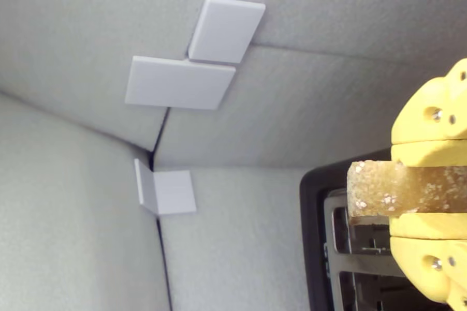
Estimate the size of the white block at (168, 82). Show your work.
True span ~ 12.9 cm
Endpoints: (129, 79), (227, 87)
Span in pixels = sqrt((227 - 129)**2 + (87 - 79)**2) = 98 px
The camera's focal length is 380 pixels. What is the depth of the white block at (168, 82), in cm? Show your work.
Distance = focal length * true span / span in pixels = 380 * 12.9 / 98 = 50.0 cm
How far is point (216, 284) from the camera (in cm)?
57.1
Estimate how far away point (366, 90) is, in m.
0.561
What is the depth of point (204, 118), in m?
0.561
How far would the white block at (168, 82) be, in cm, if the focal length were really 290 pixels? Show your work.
Distance = focal length * true span / span in pixels = 290 * 12.9 / 98 = 38.2 cm
